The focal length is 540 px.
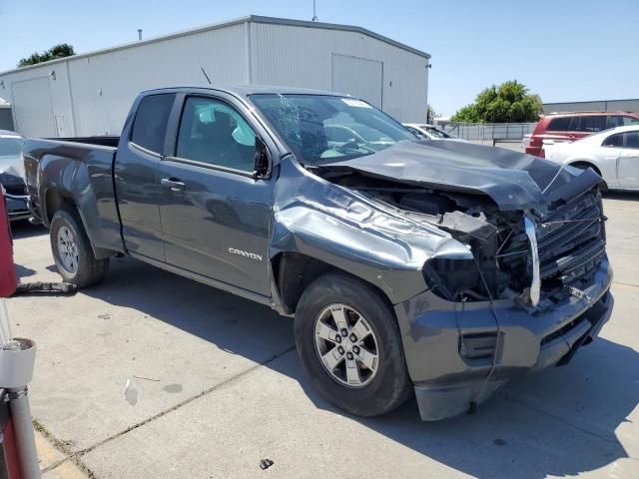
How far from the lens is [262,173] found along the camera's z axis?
363 cm

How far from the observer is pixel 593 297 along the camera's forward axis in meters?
3.29

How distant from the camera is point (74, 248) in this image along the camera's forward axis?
219 inches

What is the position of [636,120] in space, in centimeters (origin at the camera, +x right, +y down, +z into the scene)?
(844, -318, 1436)

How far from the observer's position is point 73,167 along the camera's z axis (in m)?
5.22

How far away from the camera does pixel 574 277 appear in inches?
131

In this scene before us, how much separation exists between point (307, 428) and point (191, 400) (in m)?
0.82

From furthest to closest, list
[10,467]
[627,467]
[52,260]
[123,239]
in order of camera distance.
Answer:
[52,260] → [123,239] → [627,467] → [10,467]

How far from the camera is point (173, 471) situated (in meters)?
2.80

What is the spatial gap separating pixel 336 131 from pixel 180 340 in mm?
2101

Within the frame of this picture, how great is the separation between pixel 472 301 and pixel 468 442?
862 millimetres

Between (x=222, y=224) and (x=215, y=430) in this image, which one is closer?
(x=215, y=430)

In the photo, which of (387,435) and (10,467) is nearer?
(10,467)

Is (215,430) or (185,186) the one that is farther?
(185,186)

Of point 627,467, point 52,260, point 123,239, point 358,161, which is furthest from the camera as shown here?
point 52,260

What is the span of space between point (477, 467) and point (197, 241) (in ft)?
8.10

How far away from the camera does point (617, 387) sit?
11.9 ft

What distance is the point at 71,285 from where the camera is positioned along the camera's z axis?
5574mm

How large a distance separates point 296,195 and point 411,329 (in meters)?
1.13

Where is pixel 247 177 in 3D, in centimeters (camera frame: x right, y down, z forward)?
(-50, -43, 372)

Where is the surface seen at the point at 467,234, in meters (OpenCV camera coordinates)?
(0.75, -0.03, 2.74)

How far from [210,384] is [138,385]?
0.49 m

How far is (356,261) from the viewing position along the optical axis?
2943 millimetres
